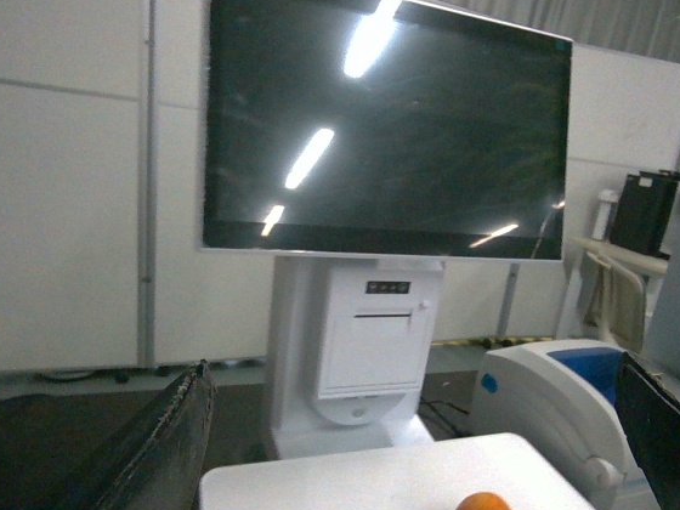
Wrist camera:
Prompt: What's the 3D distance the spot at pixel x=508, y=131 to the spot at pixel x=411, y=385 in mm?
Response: 285 mm

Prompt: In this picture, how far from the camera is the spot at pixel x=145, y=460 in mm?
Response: 75 mm

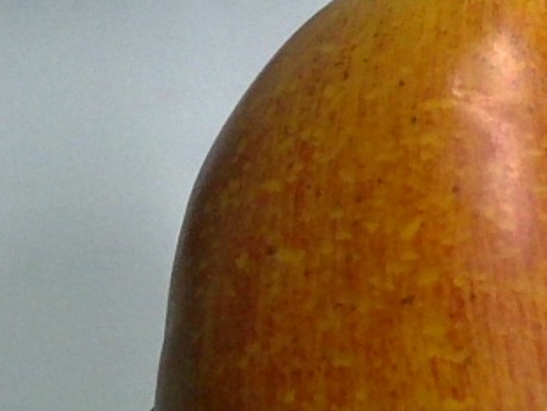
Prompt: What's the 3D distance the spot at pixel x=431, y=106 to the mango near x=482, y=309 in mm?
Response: 19 mm

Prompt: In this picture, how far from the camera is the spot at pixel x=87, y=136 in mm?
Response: 240 mm

